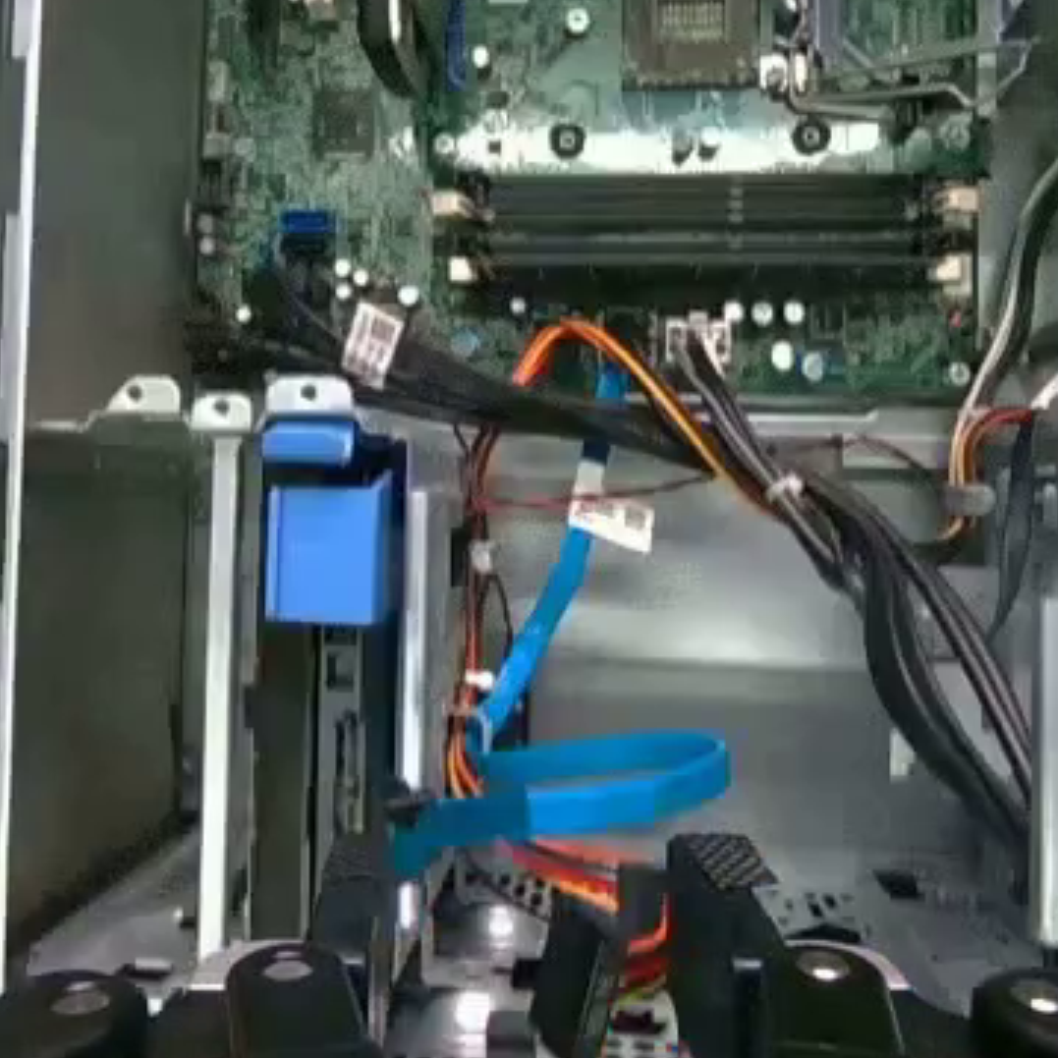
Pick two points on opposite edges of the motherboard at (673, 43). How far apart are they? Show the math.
Actual span ≈ 24.9 cm
Endpoints: (210, 15), (1005, 64)
Span in pixels = √((1005 − 210)² + (64 − 15)²) = 797 px
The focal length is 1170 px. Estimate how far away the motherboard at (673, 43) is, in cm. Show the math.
Distance = focal length × actual span / span in pixels = 1170 × 24.9 / 797 = 36.6 cm
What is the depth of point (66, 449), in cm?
27.1
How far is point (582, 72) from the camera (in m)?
0.37
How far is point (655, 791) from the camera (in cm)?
20.8
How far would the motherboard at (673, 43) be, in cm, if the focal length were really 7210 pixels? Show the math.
Distance = focal length × actual span / span in pixels = 7210 × 24.9 / 797 = 225.3 cm
